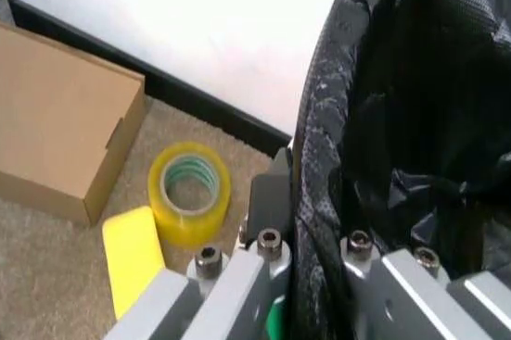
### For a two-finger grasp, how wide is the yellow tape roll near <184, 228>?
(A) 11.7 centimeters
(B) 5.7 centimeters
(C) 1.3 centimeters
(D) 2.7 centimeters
A

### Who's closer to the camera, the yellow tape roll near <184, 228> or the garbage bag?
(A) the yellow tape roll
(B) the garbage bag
B

